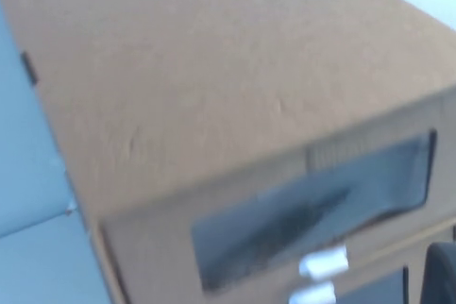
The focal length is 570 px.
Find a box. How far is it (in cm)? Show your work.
Position in the image: (257, 110)
Endpoints: (69, 174), (451, 30)
Span in the image = sqrt((451 - 69)**2 + (174 - 30)**2) = 408 px
Actual span ~ 27.6 cm
Distance = focal length * actual span / span in the image = 570 * 27.6 / 408 = 38.6 cm
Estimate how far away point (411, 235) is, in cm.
42.0
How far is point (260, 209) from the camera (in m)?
0.35
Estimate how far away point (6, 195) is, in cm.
61.6
